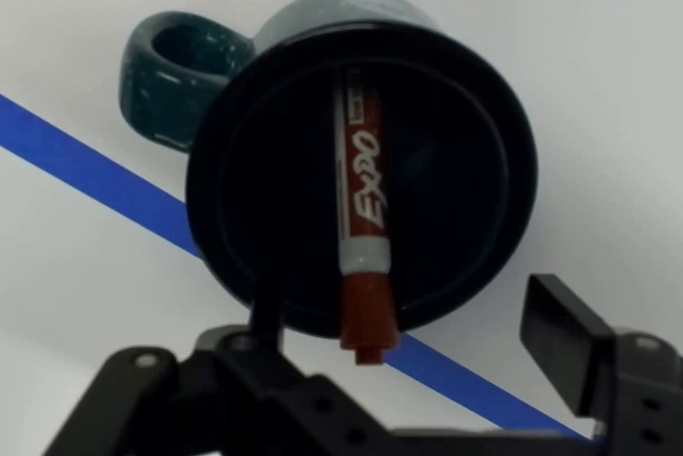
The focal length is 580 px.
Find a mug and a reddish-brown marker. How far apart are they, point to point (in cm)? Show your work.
Mug: at (224, 93), depth ≈ 14.8 cm
Reddish-brown marker: at (367, 318), depth ≈ 17.1 cm
Gap in the image plane ≈ 7.2 cm
Depth gap = 17.1 − 14.8 = 2.3 cm
Total distance = √(gap in the image plane² + depth gap²) = √(7.2² + 2.3²) = 7.6 cm
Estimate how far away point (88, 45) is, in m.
0.235
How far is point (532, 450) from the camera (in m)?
0.092
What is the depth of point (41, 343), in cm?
32.1
